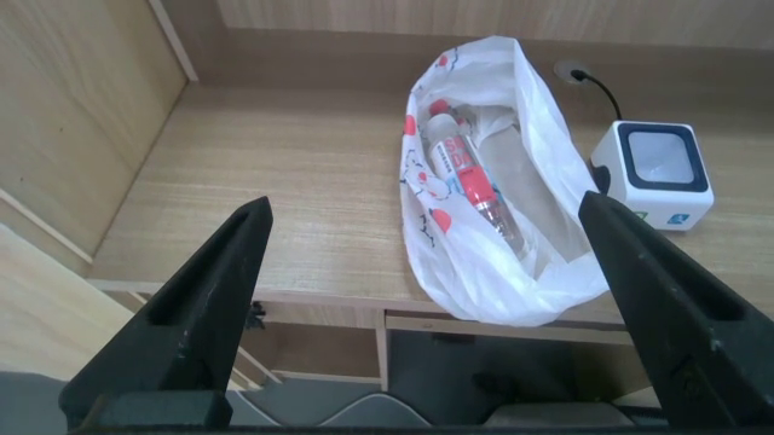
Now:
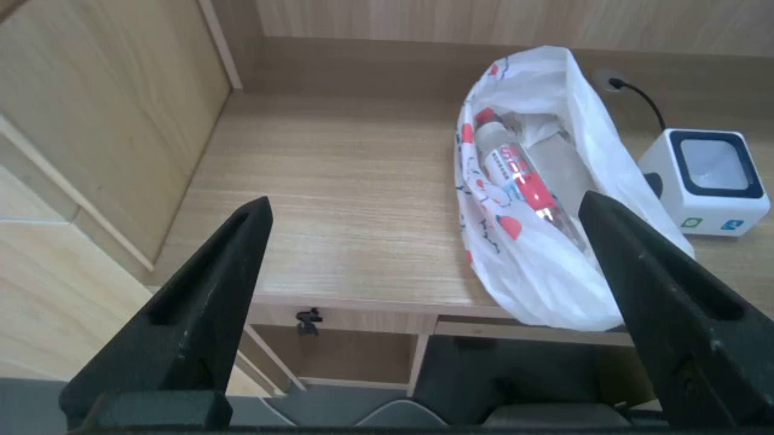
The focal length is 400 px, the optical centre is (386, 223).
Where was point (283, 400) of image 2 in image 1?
[259, 393]
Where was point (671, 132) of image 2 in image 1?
[620, 124]
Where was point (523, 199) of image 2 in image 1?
[462, 193]
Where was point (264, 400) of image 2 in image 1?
[240, 393]
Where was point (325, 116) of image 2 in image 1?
[279, 109]
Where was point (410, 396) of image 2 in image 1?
[385, 391]
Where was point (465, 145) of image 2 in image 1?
[405, 137]
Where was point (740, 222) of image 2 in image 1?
[686, 216]
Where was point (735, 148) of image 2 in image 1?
[684, 140]
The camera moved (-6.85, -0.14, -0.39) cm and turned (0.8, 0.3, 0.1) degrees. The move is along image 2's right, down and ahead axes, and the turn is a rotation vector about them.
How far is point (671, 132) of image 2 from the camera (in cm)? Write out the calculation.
In image 1: (620, 124)
Lens distortion: small
Without the rotation = (620, 124) rotated by (-0.8, -0.3, -0.1) degrees = (616, 130)
Parallax in x = 616 − 671 = -55 px
Pixels from centre = 616 − 386 = 230 px
Depth = (focal length × move right − pixels from centre × move ahead) / parallax = (400 × (-6.85) − 230 × (-0.39)) / (-55) = (-2740 − (-89.7)) / (-55) = -2650.3 / (-55) = 48.2 cm
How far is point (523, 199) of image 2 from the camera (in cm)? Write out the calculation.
In image 1: (462, 193)
Lens distortion: small
Without the rotation = (462, 193) rotated by (-0.8, -0.3, -0.1) degrees = (460, 199)
Parallax in x = 460 − 523 = -63 px
Pixels from centre = 460 − 386 = 74 px
Depth = (focal length × move right − pixels from centre × move ahead) / parallax = (400 × (-6.85) − 74 × (-0.39)) / (-63) = (-2740 − (-28.86)) / (-63) = -2711.14 / (-63) = 43.0 cm
